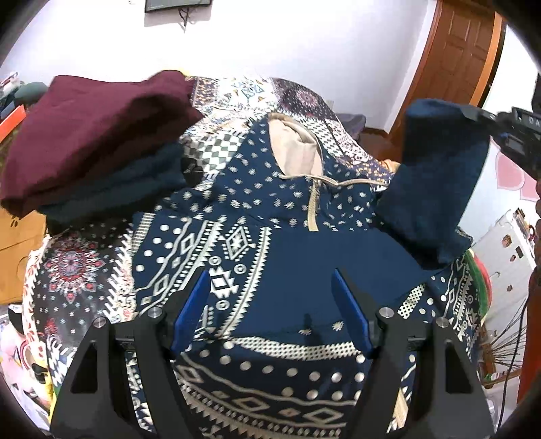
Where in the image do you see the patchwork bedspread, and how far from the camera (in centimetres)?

(304,98), 65.7 cm

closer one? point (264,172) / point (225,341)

point (225,341)

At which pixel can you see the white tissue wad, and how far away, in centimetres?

white tissue wad not found

